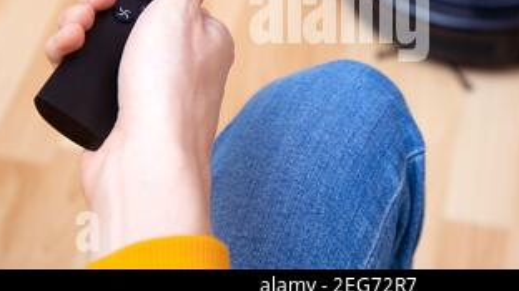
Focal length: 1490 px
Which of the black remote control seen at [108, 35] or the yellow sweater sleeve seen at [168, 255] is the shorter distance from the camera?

The yellow sweater sleeve

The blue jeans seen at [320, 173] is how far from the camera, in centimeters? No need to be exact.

99 centimeters

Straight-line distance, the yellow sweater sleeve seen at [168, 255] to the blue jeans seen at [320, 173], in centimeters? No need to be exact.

24 centimeters

